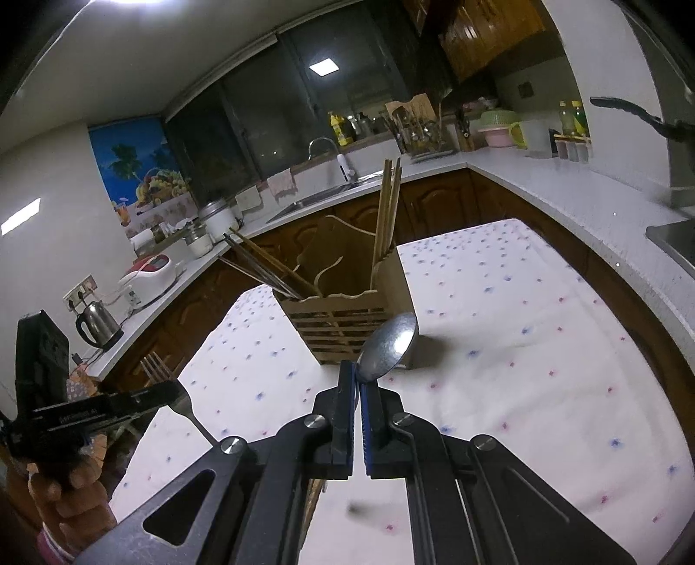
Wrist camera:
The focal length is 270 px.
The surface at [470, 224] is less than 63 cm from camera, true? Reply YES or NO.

NO.

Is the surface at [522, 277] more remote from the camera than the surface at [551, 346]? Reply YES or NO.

YES.

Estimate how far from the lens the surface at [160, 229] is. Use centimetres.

154.2

